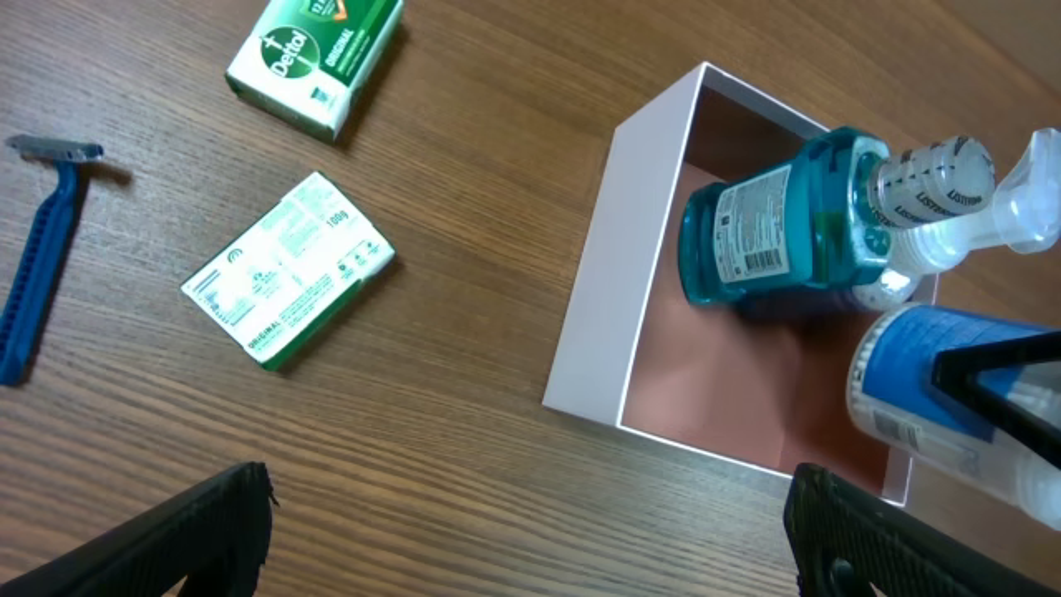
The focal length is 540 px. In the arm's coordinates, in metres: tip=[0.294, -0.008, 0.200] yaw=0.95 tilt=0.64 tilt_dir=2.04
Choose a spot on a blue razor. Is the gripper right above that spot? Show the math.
Blue razor: at (68, 155)
Going straight down, the gripper lands at: (400, 398)
Error right in the picture ≈ -0.151 m
Error up in the picture ≈ 0.110 m
Picture right, in the arm's axes = (cos(yaw), sin(yaw)) = (cos(0.95), sin(0.95)) = (0.582, 0.813)
Picture up, in the arm's axes = (-sin(yaw), cos(yaw)) = (-0.813, 0.582)
Move = error right * picture right + error up * picture up = -0.151 * (0.582, 0.813) + 0.110 * (-0.813, 0.582) = (-0.177, -0.059) m
New position = tip + move = (0.294, -0.008) + (-0.177, -0.059) = (0.117, -0.067) m
Distance to move = sqrt((-0.177)^2 + (-0.059)^2) = 0.187 m
Lined up (within 0.02 m)? 0.187 >= 0.02, so no
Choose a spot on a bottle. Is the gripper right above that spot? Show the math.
Bottle: at (786, 229)
Going straight down, the gripper lands at: (400, 398)
Error right in the picture ≈ 0.178 m
Error up in the picture ≈ 0.089 m
Picture right, in the arm's axes = (cos(yaw), sin(yaw)) = (cos(0.95), sin(0.95)) = (0.582, 0.813)
Picture up, in the arm's axes = (-sin(yaw), cos(yaw)) = (-0.813, 0.582)
Move = error right * picture right + error up * picture up = 0.178 * (0.582, 0.813) + 0.089 * (-0.813, 0.582) = (0.031, 0.197) m
New position = tip + move = (0.294, -0.008) + (0.031, 0.197) = (0.325, 0.189) m
Distance to move = sqrt(0.031^2 + 0.197^2) = 0.199 m
Lined up (within 0.02 m)? 0.199 >= 0.02, so no
